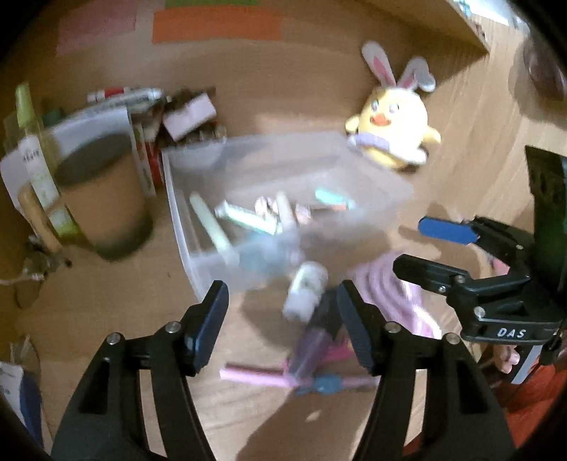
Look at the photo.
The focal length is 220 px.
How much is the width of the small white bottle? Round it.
1 inch
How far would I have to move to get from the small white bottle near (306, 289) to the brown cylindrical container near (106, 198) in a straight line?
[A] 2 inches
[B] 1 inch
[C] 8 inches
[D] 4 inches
C
